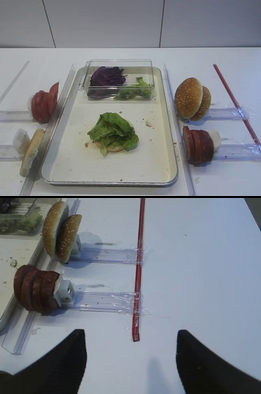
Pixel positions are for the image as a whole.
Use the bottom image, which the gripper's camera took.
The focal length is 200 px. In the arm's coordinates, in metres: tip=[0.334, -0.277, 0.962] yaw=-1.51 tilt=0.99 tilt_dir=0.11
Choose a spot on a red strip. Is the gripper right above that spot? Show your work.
Red strip: pixel (138, 271)
Going straight down, the gripper lands at: (139, 390)
Gap right in the picture ~ 0.002 m
Gap up in the picture ~ 0.203 m
Picture right, in the arm's axes = (cos(yaw), sin(yaw)) = (cos(-1.51), sin(-1.51)) = (0.061, -0.998)
Picture up, in the arm's axes = (-sin(yaw), cos(yaw)) = (0.998, 0.061)
Move = gap right * picture right + gap up * picture up = 0.002 * (0.061, -0.998) + 0.203 * (0.998, 0.061) = (0.203, 0.010) m
Goal = tip + move = (0.334, -0.277) + (0.203, 0.010) = (0.537, -0.267) m
Length of the move = sqrt(0.203**2 + 0.010**2) = 0.203 m
Lined up (within 0.02 m)? 0.203 >= 0.02, so no
